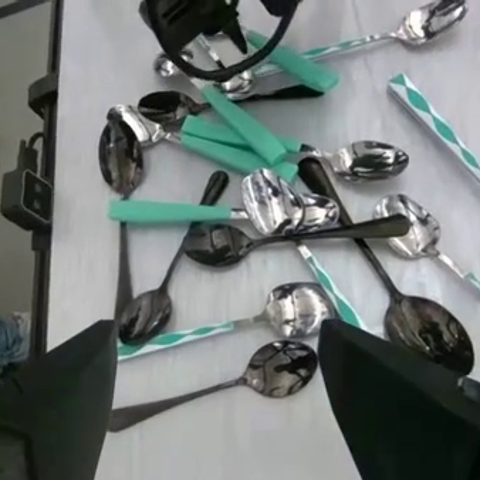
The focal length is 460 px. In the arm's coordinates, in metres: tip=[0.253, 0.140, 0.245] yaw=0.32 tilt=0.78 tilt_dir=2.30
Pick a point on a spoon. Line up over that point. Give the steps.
Spoon: pixel (415, 246)
Spot straight below the gripper: (315, 394)
Gap right in the picture ≈ 0.080 m
Gap up in the picture ≈ 0.101 m
Picture right, in the arm's axes = (cos(yaw), sin(yaw)) = (cos(0.32), sin(0.32)) = (0.949, 0.315)
Picture up, in the arm's axes = (-sin(yaw), cos(yaw)) = (-0.315, 0.949)
Move = gap right × picture right + gap up × picture up = 0.080 × (0.949, 0.315) + 0.101 × (-0.315, 0.949) = (0.044, 0.121) m
New position = tip + move = (0.253, 0.140) + (0.044, 0.121) = (0.297, 0.261) m
Length of the move = √(0.044² + 0.121²) = 0.129 m
Lined up before moving (within 0.02 m)? 0.129 ≥ 0.02, so no
